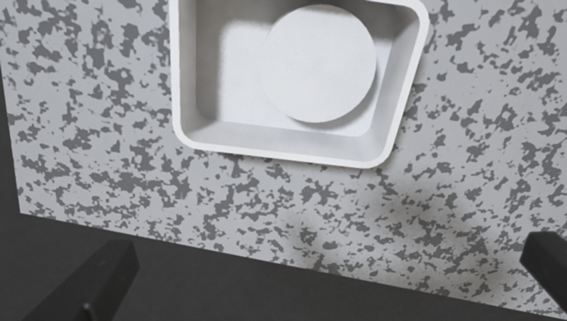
dist the tray at (239, 99) to the cylinder at (317, 62) ... 5.5 centimetres
proximity winner the point at (61, 192) vs the point at (380, 8) ... The point at (380, 8)
the point at (369, 20) range from camera ... 18.3 centimetres
camera range to the tray at (239, 99) ... 20.4 centimetres
proximity winner the point at (362, 142) vs the cylinder at (317, 62) ... The cylinder at (317, 62)
